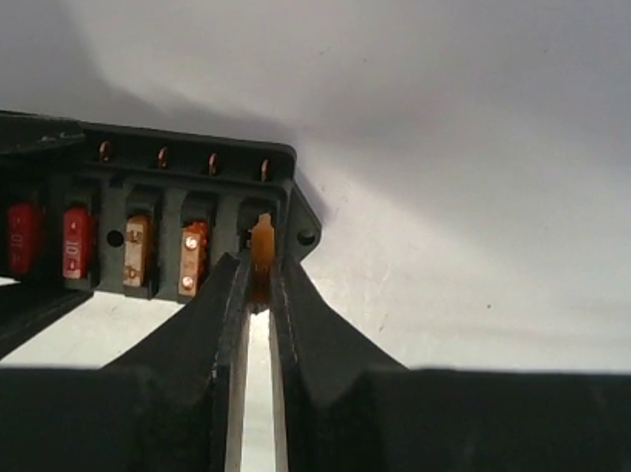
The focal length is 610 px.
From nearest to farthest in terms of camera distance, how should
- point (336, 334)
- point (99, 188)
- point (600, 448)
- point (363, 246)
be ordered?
point (600, 448)
point (336, 334)
point (99, 188)
point (363, 246)

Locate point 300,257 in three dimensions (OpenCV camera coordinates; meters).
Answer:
(-0.005, 0.006, 0.188)

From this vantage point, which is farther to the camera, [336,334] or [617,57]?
[617,57]

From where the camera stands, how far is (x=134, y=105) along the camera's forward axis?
0.595 feet

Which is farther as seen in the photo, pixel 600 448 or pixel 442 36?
pixel 442 36

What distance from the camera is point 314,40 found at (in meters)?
0.171

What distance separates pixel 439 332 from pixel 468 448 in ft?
0.583

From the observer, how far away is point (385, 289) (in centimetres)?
20.0

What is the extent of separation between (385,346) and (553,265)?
0.059 meters

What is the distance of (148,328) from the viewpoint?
21.4 cm

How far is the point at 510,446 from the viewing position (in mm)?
32

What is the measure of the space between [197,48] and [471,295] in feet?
0.379

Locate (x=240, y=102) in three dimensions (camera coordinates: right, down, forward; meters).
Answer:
(-0.023, -0.040, 0.179)

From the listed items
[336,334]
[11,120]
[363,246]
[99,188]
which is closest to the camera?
[336,334]

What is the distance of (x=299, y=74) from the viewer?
175mm

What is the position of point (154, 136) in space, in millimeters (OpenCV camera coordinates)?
(-47, -29, 171)

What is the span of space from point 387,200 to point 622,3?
0.272ft

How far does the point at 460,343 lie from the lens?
207 mm

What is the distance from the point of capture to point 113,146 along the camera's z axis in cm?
17.1

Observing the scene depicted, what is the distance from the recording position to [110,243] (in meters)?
0.169

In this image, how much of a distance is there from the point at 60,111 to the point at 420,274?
12.6cm

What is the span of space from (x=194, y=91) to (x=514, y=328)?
127 millimetres

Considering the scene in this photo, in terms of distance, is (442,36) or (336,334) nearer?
(336,334)
